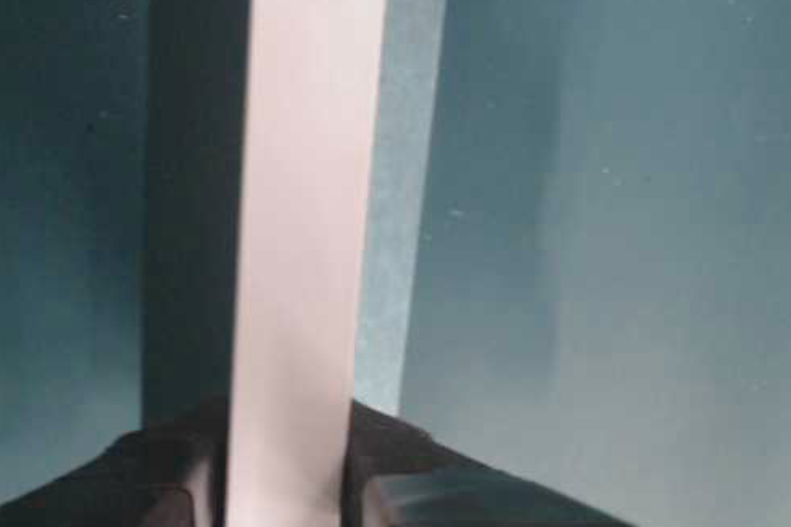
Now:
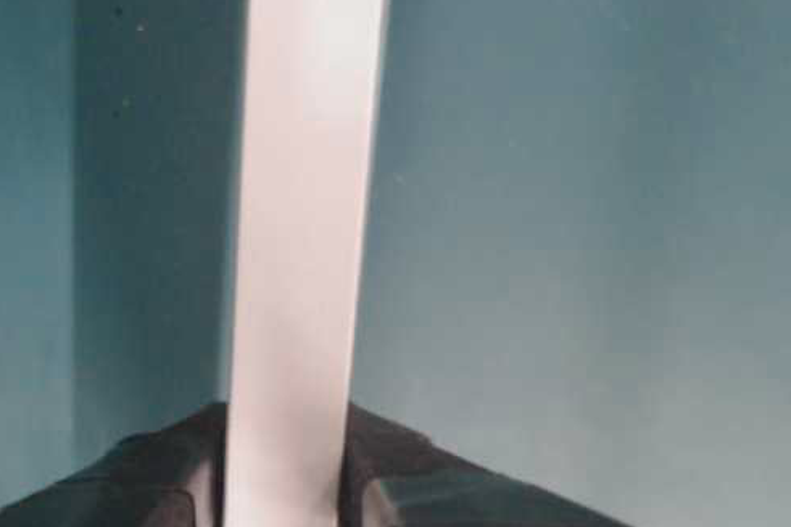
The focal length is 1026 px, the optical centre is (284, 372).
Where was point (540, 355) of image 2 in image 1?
[640, 412]
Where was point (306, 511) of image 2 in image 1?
moved
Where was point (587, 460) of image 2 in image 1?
out of view
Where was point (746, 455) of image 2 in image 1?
out of view
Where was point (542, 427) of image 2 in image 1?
[640, 506]
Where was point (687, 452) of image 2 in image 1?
out of view
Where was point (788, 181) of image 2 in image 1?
out of view
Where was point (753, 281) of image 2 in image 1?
out of view
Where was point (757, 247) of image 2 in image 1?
out of view
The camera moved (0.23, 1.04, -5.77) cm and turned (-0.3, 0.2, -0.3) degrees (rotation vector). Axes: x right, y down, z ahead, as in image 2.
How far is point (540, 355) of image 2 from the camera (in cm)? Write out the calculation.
Match in image 1: (640, 412)
Lens distortion: small
With the camera's turn undone = (640, 412) rotated by (0.3, -0.2, 0.3) degrees = (636, 408)
Shift in x = 636 - 540 = 96 px
Pixels from centre = 636 - 284 = 352 px
Depth = (focal length * move right - pixels from centre * move ahead) / shift = (1026 * 0.23 - 352 * (-5.77)) / 96 = (235.98 - (-2031.04)) / 96 = 2267.02 / 96 = 23.6 cm
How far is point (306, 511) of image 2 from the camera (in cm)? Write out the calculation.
Match in image 1: it moved, so can't triangulate
Estimated depth ~ 13.7 cm
